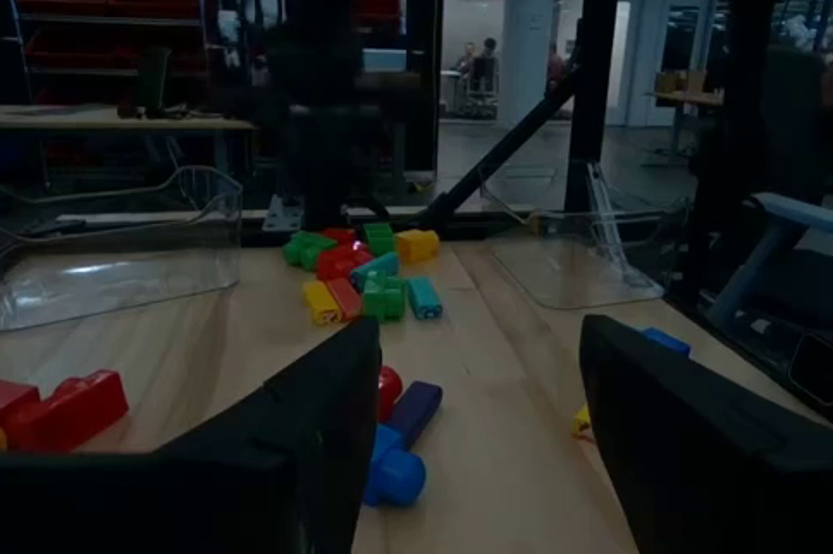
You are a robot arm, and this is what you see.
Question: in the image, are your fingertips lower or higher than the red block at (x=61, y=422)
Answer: higher

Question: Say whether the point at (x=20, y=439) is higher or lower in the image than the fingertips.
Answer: lower

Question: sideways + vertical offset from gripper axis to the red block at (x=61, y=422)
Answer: 248 mm left, 166 mm down

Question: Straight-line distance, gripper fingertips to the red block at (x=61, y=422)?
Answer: 355 mm

